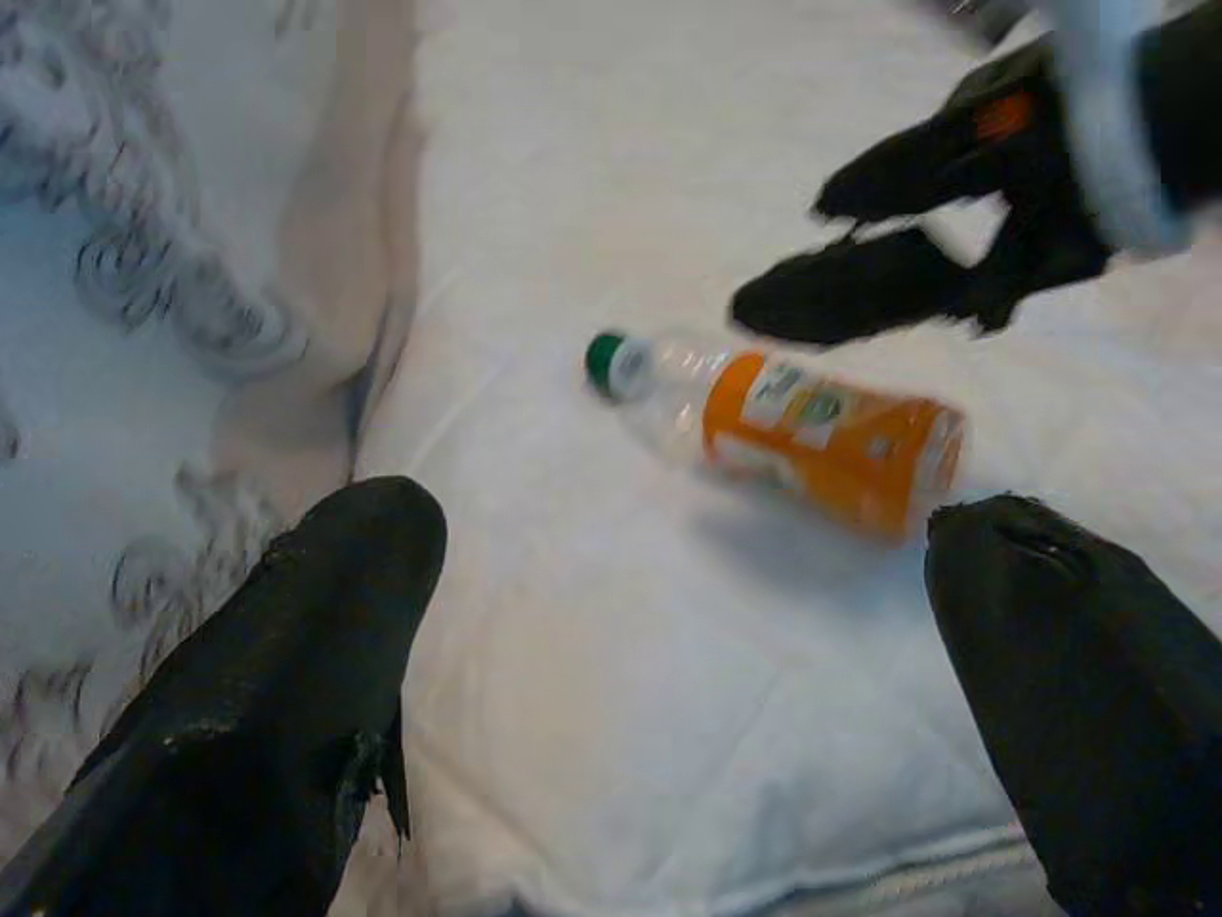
Gust hitting the bottle at x=871, y=457 on its centre-facing side: would it move right or left in the photo?
1. right 2. left
1
Suppose the image is cut in two down the middle and only the right piece is saved. Is the bottle at x=871, y=457 in the saved piece?
1. no 2. yes
2
